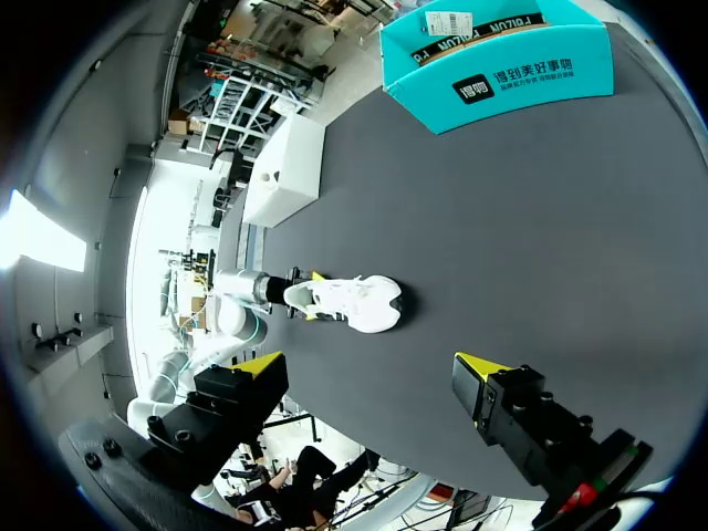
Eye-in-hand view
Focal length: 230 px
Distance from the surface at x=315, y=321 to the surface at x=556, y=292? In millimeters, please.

~575 millimeters

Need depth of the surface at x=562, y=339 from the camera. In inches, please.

It's 8.9 inches away.

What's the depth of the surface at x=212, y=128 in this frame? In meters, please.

Roughly 3.179 meters from the viewpoint.

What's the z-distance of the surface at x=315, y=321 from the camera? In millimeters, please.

I'd estimate 631 millimeters.

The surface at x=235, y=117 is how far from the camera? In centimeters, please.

That's 300.4 centimeters.

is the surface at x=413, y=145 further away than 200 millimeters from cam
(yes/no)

yes

